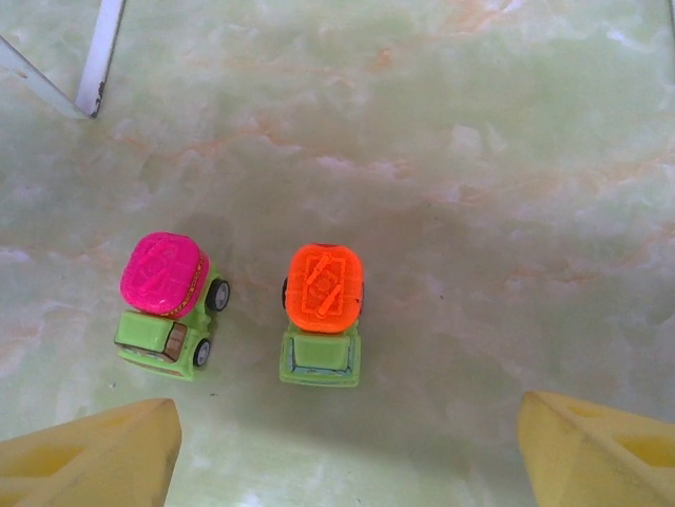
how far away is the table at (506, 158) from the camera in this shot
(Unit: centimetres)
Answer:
It's about 17.7 centimetres away.
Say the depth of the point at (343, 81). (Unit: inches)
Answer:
The point at (343, 81) sits about 7.6 inches away.
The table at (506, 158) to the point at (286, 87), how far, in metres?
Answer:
That's roughly 0.107 metres.
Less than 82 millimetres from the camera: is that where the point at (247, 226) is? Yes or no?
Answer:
no
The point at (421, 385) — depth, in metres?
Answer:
Looks like 0.157 metres.
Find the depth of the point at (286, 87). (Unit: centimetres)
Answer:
Estimated at 19.6 centimetres.
